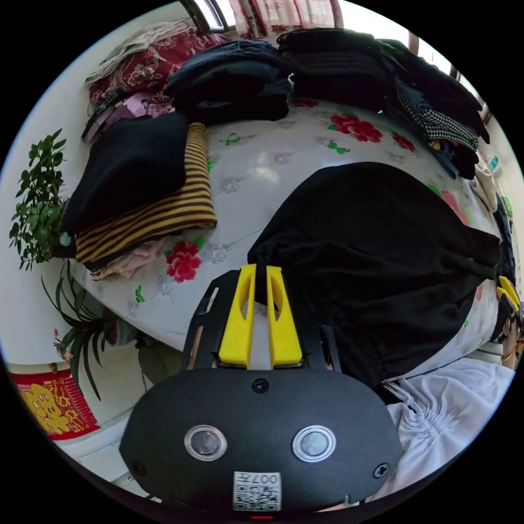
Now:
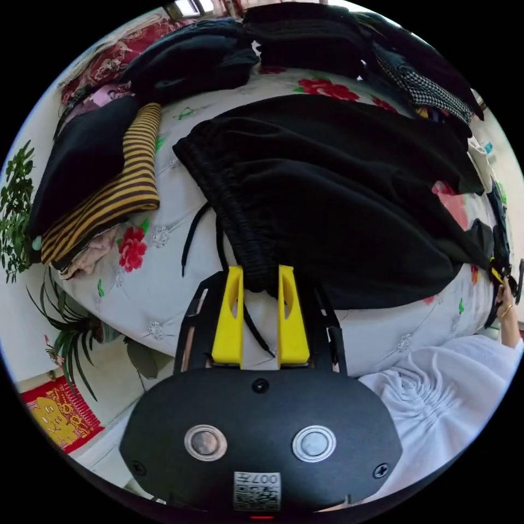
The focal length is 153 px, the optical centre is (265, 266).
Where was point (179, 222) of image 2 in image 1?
[237, 243]
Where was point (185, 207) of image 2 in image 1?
[243, 230]
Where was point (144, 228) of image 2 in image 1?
[199, 244]
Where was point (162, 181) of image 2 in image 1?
[217, 203]
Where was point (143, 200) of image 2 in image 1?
[205, 219]
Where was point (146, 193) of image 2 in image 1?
[207, 213]
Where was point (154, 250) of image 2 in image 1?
[209, 265]
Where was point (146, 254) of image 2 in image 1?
[200, 267]
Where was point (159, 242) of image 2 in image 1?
[216, 259]
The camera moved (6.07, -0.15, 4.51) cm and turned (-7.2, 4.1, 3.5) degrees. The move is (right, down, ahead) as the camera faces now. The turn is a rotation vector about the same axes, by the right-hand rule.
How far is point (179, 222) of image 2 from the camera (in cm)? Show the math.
In image 1: (237, 243)
Lens distortion: too large to triangulate
Depth ≈ 20.8 cm
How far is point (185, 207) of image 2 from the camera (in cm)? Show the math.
In image 1: (243, 230)
Lens distortion: too large to triangulate
Depth ≈ 20.8 cm
